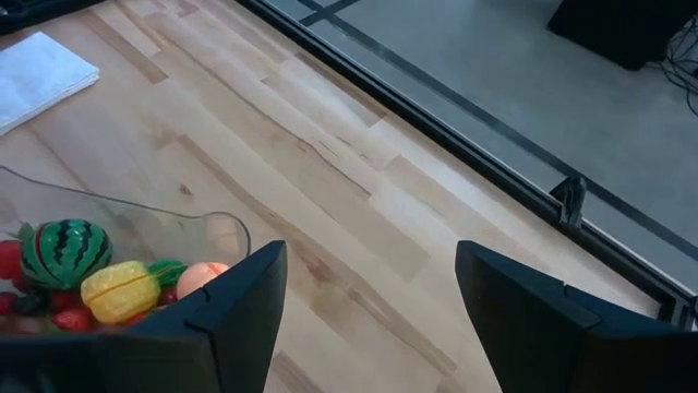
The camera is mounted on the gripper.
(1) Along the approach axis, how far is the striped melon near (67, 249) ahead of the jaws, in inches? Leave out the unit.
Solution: 6.2
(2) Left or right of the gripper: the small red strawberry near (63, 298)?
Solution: left
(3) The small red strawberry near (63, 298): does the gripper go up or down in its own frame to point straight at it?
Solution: down
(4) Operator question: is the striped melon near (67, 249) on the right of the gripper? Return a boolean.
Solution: false
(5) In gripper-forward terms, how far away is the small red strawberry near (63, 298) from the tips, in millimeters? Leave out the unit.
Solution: 151
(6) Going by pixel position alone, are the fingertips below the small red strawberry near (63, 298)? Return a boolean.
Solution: false
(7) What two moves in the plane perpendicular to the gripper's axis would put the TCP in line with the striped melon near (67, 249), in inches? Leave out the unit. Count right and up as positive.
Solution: (-9.4, -3.4)
